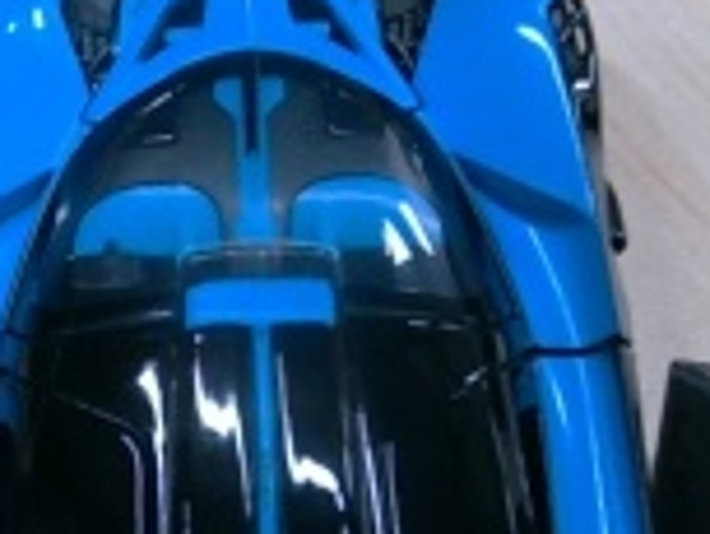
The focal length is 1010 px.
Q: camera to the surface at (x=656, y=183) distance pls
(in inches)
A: Depth: 5.0 inches.
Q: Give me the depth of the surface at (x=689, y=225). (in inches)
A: It's about 5.0 inches away.
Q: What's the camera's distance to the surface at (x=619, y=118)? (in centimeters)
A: I'd say 13.2 centimeters.
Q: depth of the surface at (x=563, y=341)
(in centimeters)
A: Roughly 8.0 centimeters.
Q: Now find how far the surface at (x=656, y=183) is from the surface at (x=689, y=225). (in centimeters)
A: roughly 0.6 centimeters
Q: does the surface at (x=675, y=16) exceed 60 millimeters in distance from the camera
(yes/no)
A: yes
